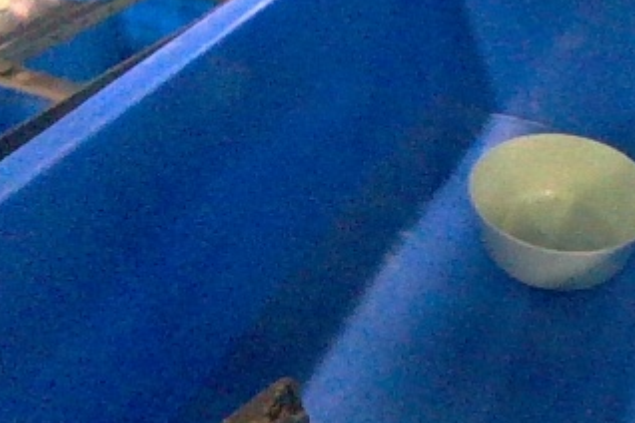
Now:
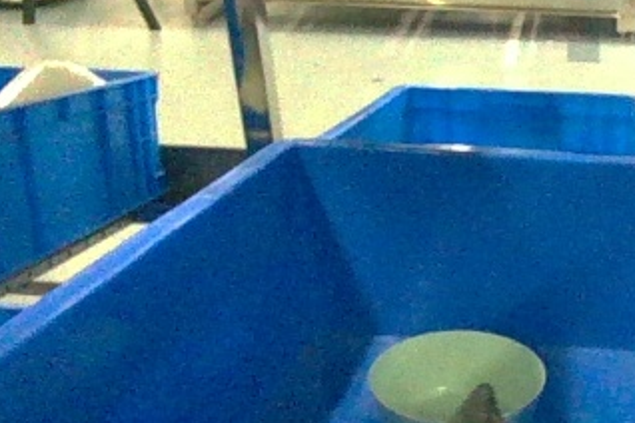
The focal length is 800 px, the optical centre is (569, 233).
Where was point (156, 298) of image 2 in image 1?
[250, 78]
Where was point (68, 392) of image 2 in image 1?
[147, 182]
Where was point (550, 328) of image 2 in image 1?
out of view
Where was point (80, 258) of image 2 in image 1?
out of view
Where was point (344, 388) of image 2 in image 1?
[452, 170]
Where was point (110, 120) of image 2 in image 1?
out of view
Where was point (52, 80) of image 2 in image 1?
out of view
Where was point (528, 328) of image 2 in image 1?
out of view
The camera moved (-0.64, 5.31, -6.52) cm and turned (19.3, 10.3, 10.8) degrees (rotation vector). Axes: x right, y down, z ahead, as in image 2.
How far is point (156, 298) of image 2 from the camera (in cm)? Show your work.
Same point in image 1: (250, 78)
Lens distortion: small
Without the rotation = (250, 78) rotated by (-19.3, -10.3, -10.8) degrees = (66, 432)
Shift in y = 432 - 298 = 134 px
Pixels from centre = 432 - 233 = 199 px
Depth = (focal length · move down - pixels from centre · move ahead) / shift = (800 · 5.31 - 199 · (-6.52)) / 134 = (4248 - (-1297.48)) / 134 = 5545.48 / 134 = 41.4 cm
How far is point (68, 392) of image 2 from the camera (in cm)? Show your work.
Same point in image 1: (147, 182)
Lens distortion: small
Without the rotation = (147, 182) rotated by (-19.3, -10.3, -10.8) degrees = (-66, 581)
Shift in y = 581 - 392 = 189 px
Pixels from centre = 581 - 233 = 348 px
Depth = (focal length · move down - pixels from centre · move ahead) / shift = (800 · 5.31 - 348 · (-6.52)) / 189 = (4248 - (-2268.96)) / 189 = 6516.96 / 189 = 34.5 cm
